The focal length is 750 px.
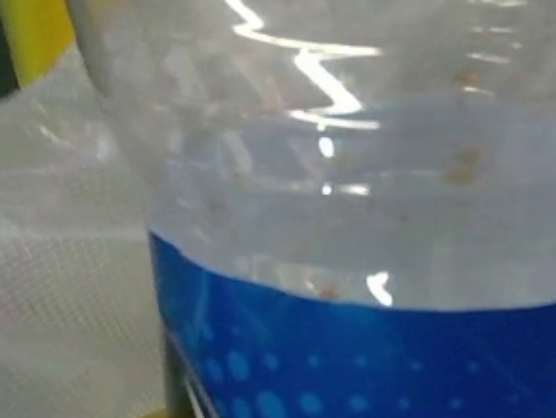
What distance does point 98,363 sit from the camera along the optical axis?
16.77 inches

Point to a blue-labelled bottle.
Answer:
(423,172)

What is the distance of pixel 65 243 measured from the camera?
1.456 ft

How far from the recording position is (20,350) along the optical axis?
44.2 cm

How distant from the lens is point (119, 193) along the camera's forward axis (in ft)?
1.439

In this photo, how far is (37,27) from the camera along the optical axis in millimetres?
132

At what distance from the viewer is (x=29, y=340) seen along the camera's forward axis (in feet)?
1.447

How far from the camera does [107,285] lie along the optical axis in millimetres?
431

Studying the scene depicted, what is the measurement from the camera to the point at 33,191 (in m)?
0.456
